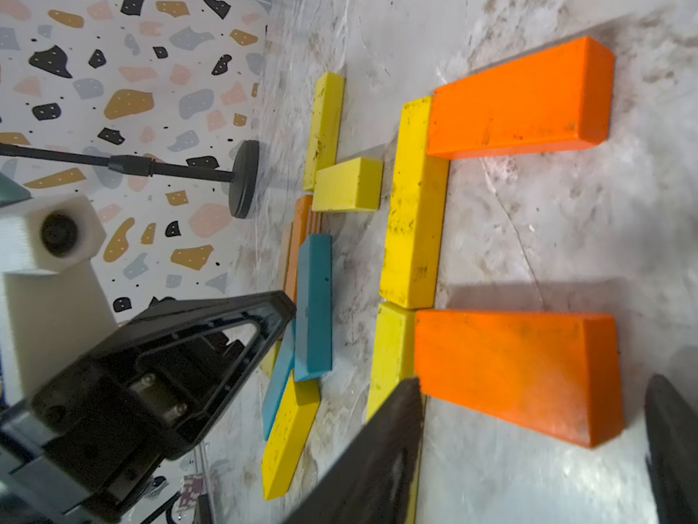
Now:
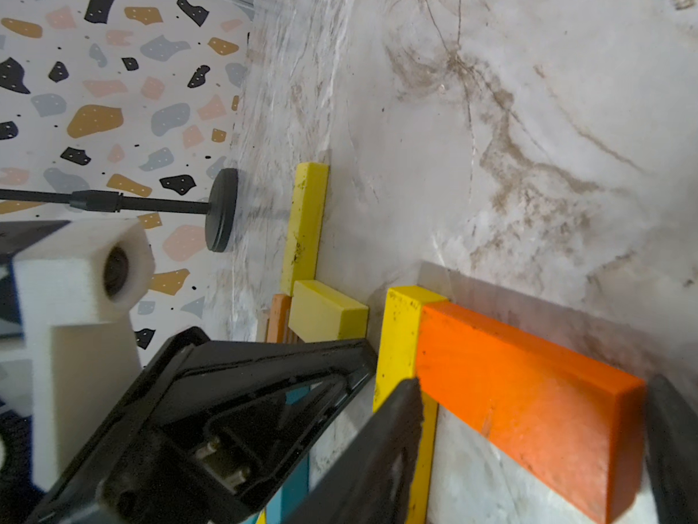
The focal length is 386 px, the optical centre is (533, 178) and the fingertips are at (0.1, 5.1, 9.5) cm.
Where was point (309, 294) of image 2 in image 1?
[330, 174]
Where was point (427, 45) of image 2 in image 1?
out of view
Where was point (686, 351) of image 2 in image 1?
[630, 9]
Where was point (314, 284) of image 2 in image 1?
[335, 166]
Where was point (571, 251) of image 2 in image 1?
[546, 1]
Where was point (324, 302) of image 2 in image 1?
[343, 175]
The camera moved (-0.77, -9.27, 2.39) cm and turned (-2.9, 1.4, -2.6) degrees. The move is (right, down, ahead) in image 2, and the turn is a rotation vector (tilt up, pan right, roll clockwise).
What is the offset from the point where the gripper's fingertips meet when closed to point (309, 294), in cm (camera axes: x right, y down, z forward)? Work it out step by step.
Match in image 1: (330, 174)
Lens distortion: small
Without the rotation = (330, 174) rotated by (2.9, -1.4, 2.6) degrees = (318, 145)
Parallax in y = 145 − 294 = -149 px
Pixels from centre = 145 − 178 = -33 px
Depth = (focal length × move down − pixels from centre × move ahead) / parallax = (386 × (-9.27) − (-33) × 2.39) / (-149) = (-3578.22 − (-78.87)) / (-149) = -3499.35 / (-149) = 23.5 cm
Right of the camera ≈ -13.7 cm
Down from the camera ≈ 6.6 cm
Offset = (right, down, depth) − fingertips = (-13.7, 6.6, 23.5) − (0.1, 5.1, 9.5) = (-13.8, 1.5, 14.0) cm
If I closed now, would that point be between the fingertips? no
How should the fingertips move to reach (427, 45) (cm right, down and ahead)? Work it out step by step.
Match in image 1: out of view, so can't triangulate
Estimated depth ≈ 20.7 cm
Right of the camera ≈ -5.7 cm
Down from the camera ≈ -6.7 cm
Offset = (right, down, depth) − fingertips = (-5.7, -6.7, 20.7) − (0.1, 5.1, 9.5) = (-5.8, -11.8, 11.2) cm
If I closed now, would that point be between the fingertips? no
